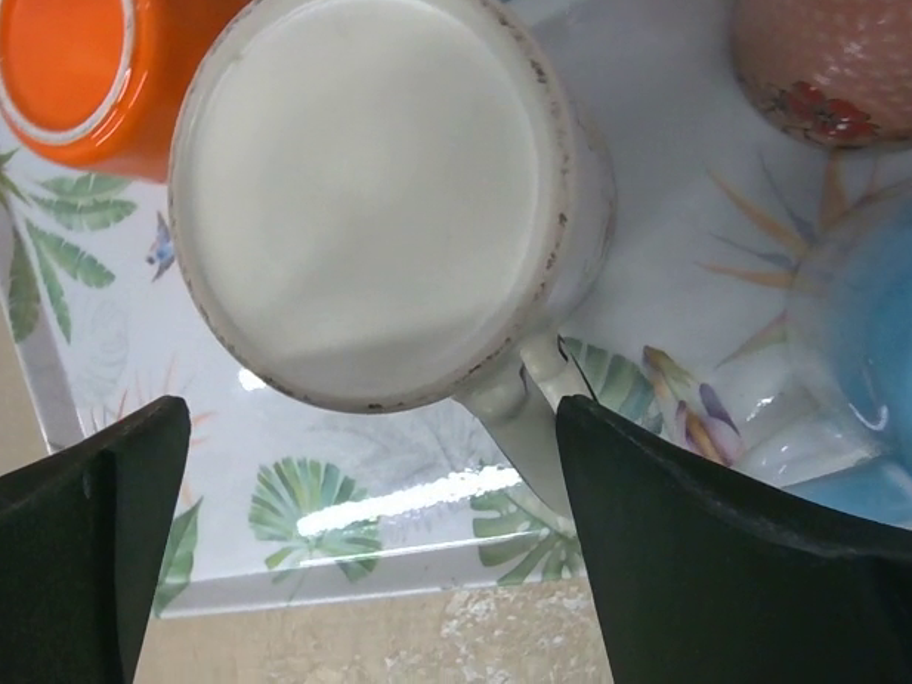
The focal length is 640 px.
Shifting my gaze from the handle at 512,402 to the orange mug at 98,37 in this shot, do my eyes move right or left?

Left

Pushing the orange mug at 98,37 over toward the handle at 512,402: right or left, camera view?

Right

